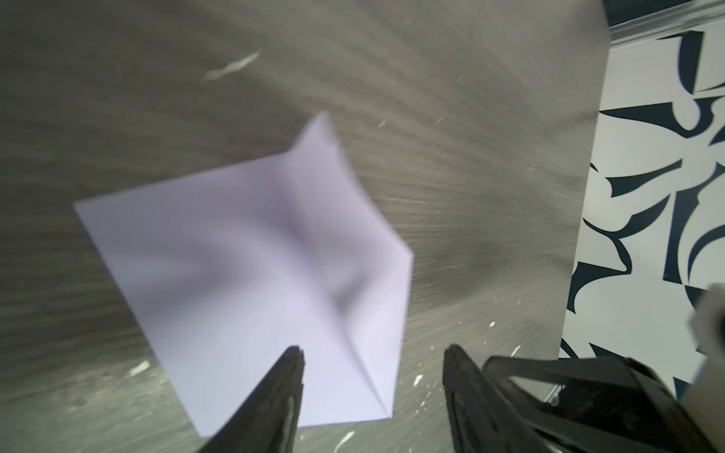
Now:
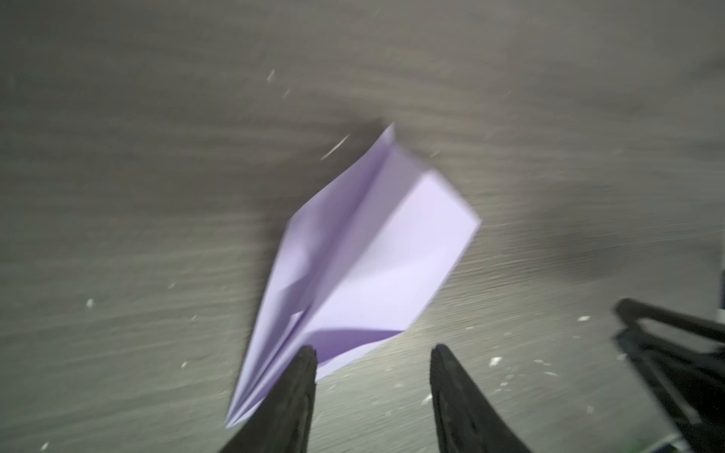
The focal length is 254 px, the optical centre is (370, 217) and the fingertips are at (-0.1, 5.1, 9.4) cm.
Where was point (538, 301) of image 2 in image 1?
[462, 309]
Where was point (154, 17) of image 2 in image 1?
out of view
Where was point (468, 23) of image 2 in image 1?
out of view
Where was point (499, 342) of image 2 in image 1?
[423, 358]
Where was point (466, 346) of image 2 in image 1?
[398, 364]
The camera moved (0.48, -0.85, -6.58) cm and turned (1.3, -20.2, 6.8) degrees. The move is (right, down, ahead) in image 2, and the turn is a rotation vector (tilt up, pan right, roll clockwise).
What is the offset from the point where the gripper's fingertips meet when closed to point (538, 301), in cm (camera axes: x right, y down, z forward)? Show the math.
In image 1: (462, 309)
Lens distortion: small
With the camera's turn undone = (462, 309) rotated by (-1.3, 20.2, -6.8) degrees = (600, 318)
Shift in x = 600 − 538 = 62 px
Pixels from centre = 600 − 370 = 230 px
Depth = (focal length × move right − pixels from centre × move ahead) ÷ shift = (254 × 0.48 − 230 × (-6.58)) ÷ 62 = (121.92 − (-1513.4)) ÷ 62 = 1635.32 ÷ 62 = 26.4 cm
Right of the camera ≈ 17.5 cm
Down from the camera ≈ 8.2 cm
Offset = (right, down, depth) − fingertips = (17.5, 8.2, 26.4) − (-0.1, 5.1, 9.4) = (17.6, 3.1, 17.0) cm
Between the fingers? no
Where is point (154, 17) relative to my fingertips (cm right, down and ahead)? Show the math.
In image 1: out of view, so can't triangulate
Depth ≈ 13.8 cm
Right of the camera ≈ -11.8 cm
Down from the camera ≈ -10.2 cm
Offset = (right, down, depth) − fingertips = (-11.8, -10.2, 13.8) − (-0.1, 5.1, 9.4) = (-11.7, -15.3, 4.4) cm
Between the fingers? no
